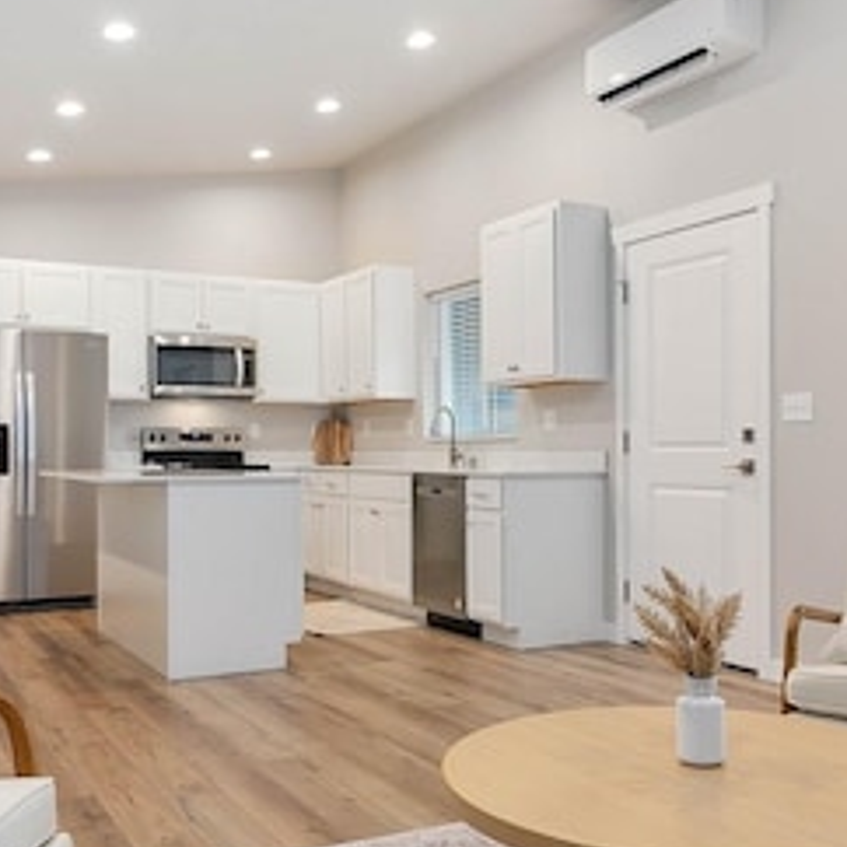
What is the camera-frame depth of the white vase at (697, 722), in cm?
202.5
